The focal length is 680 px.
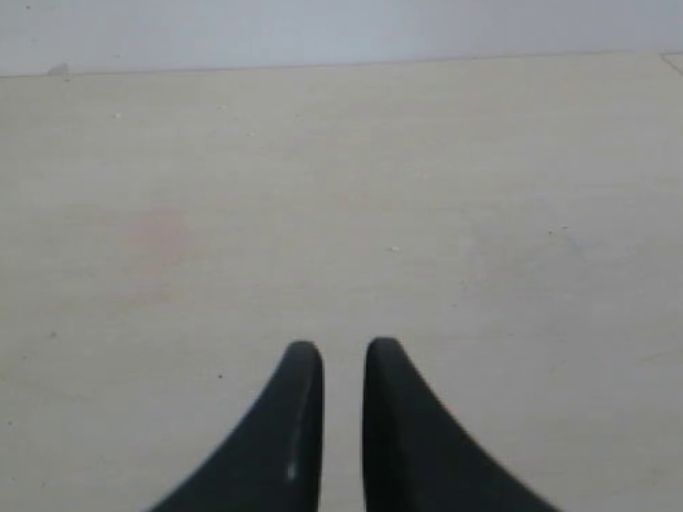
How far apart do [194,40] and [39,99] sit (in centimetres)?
15.3

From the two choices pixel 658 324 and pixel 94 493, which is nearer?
pixel 94 493

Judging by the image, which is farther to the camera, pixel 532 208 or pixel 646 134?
pixel 646 134

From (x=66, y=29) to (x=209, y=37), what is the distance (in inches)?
5.26

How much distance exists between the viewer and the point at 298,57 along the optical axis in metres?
0.667

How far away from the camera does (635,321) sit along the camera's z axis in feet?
1.255

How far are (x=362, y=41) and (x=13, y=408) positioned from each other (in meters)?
0.465

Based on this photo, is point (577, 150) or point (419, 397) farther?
point (577, 150)

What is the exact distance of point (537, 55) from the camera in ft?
2.232

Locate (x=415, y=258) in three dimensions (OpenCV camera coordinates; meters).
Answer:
(0.047, 0.001, 0.429)

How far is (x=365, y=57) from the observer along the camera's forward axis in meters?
0.671

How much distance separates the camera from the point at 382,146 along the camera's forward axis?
1.781 ft

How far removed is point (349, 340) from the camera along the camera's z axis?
0.375 meters

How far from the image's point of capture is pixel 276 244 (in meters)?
0.443

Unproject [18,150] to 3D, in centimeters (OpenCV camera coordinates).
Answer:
(-26.0, -8.5, 54.8)

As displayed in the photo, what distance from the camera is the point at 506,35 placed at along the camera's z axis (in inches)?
26.14

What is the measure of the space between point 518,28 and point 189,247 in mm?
414

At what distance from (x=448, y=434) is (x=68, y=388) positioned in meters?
0.308

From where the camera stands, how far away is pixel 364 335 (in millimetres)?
378

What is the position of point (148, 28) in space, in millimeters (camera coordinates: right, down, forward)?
(-186, -219, 641)

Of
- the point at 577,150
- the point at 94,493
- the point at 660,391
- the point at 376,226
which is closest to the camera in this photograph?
the point at 94,493

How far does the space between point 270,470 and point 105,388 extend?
29.9 centimetres

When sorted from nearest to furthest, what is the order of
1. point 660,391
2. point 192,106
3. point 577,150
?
point 660,391 → point 577,150 → point 192,106
